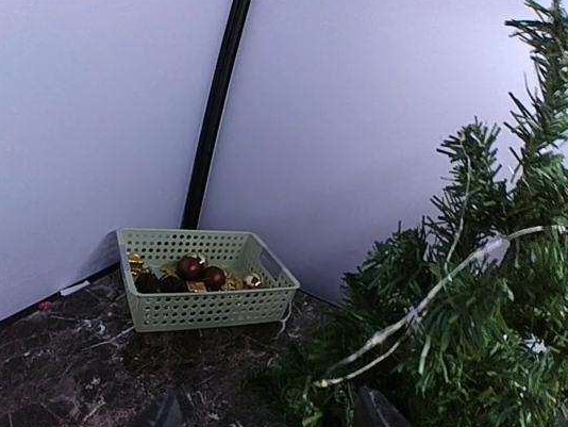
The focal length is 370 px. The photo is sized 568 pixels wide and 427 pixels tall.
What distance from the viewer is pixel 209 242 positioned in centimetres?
73.7

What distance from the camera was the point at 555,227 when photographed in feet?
0.429

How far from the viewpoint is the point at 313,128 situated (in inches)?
30.33

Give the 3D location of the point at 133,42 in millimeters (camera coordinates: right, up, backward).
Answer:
(-245, 285, -523)

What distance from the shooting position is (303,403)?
6.11 inches

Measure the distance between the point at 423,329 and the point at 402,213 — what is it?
25.36 inches

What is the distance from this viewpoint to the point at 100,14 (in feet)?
1.429

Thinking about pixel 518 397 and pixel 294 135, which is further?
pixel 294 135

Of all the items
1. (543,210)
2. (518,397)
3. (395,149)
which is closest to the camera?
(518,397)

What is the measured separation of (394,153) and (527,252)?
60.8 cm

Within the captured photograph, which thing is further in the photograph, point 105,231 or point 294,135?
point 294,135

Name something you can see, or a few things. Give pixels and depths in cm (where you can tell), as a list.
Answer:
- pale green perforated basket [205,276]: 65.7 cm
- thin wire light string [429,297]

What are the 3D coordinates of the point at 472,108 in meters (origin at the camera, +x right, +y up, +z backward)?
(0.379, 0.209, -0.644)

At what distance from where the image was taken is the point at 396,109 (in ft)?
2.299

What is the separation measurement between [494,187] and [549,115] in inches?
1.94

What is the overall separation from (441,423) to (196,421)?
37.2 cm

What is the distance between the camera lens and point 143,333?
1.696 ft

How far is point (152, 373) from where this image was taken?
1.487 ft
